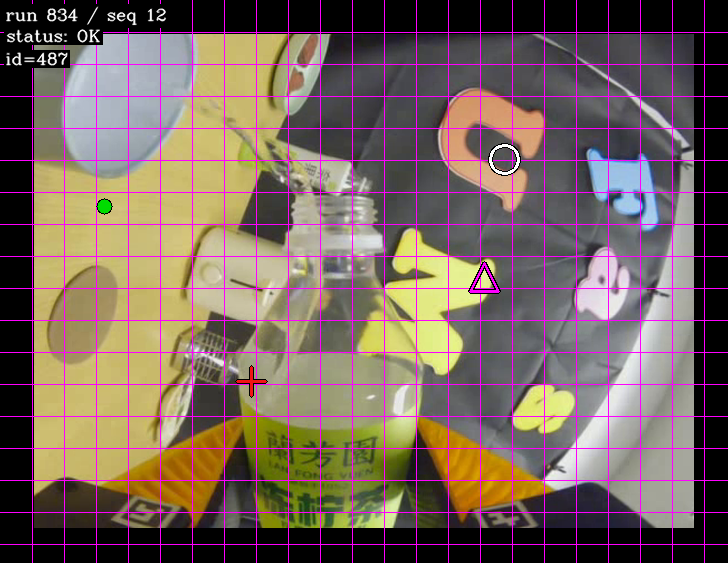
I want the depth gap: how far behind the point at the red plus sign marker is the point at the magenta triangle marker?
79.8 cm

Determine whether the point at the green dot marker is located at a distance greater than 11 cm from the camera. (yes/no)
yes

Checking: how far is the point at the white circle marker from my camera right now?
82.0 cm

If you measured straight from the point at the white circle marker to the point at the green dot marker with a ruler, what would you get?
86.3 cm

